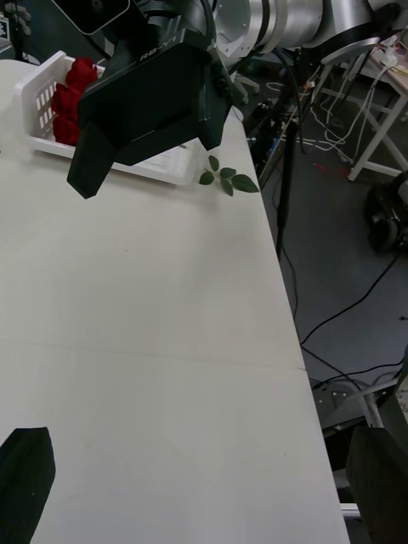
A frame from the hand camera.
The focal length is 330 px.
Input: Which is more close to camera, the red flowers @ 70,99 or the point at 145,484?
Output: the point at 145,484
Input: the camera and the point at 315,195 more than 500 centimetres apart?
Output: no
Input: Which one is closer up, the point at 133,209 or the point at 237,386?
Output: the point at 237,386
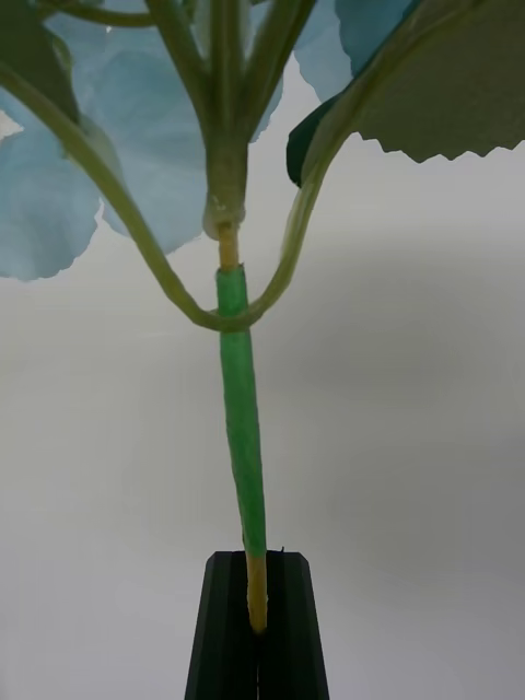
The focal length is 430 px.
Input: Which is more close to camera, the point at 321,258 or the point at 426,637?
Output: the point at 321,258
Input: the camera and the point at 291,276 more than 20 centimetres apart?
Output: yes
Input: Which one is closer up, the point at 463,185 or the point at 337,669?
Output: the point at 463,185
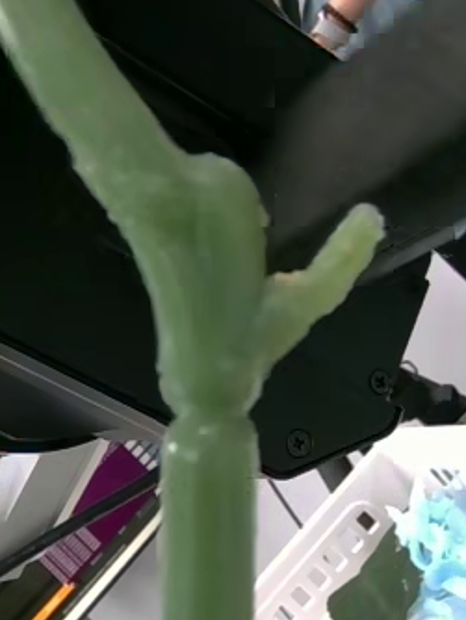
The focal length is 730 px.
Input: Which is more close to camera, the point at 147,522 or the blue flower @ 457,561?
Output: the blue flower @ 457,561
Input: the camera and the point at 129,283 more than 20 centimetres apart?
Output: no
Input: Which one is closer up, the point at 108,533 or the point at 374,364?
Output: the point at 374,364
